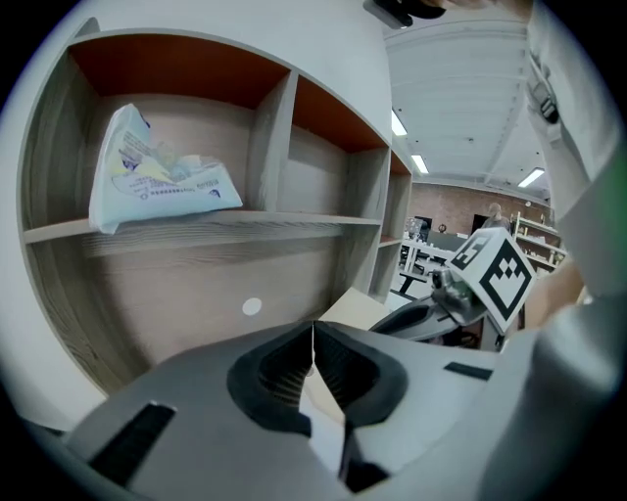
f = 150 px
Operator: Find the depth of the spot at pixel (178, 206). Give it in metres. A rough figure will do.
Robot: Approx. 0.09 metres.
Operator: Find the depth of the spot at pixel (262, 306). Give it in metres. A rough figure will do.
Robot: Approx. 0.35 metres.
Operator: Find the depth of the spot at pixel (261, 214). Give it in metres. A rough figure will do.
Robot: Approx. 0.16 metres.
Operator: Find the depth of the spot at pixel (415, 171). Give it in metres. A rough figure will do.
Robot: Approx. 3.61 metres.
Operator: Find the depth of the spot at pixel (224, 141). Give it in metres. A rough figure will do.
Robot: Approx. 0.21 metres.
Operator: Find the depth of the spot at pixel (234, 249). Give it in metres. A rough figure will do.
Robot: Approx. 0.27 metres.
